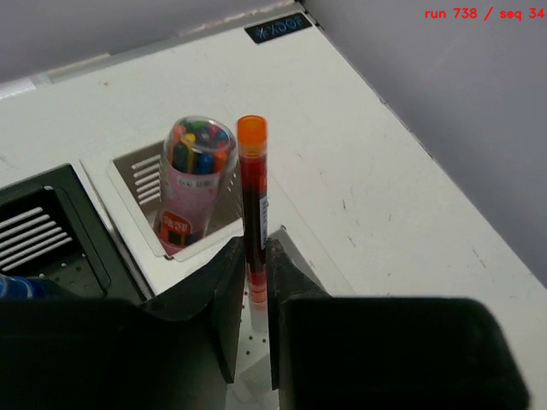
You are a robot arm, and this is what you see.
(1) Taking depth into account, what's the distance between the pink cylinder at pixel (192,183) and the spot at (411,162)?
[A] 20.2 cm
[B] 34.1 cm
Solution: B
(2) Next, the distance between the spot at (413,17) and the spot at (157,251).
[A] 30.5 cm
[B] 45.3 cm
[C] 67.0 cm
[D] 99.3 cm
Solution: B
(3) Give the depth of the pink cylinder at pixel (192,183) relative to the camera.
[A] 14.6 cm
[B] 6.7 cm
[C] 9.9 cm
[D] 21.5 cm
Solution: D
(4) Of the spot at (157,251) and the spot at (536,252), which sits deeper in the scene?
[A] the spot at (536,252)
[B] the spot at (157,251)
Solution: A
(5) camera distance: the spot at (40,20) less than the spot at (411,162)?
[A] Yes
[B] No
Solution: A
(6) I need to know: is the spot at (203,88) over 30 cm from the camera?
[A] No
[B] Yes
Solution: B
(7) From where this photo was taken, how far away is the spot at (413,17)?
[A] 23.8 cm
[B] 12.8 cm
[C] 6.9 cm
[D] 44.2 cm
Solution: D
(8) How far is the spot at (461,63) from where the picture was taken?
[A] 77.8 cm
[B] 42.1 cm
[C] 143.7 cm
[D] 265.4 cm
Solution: B
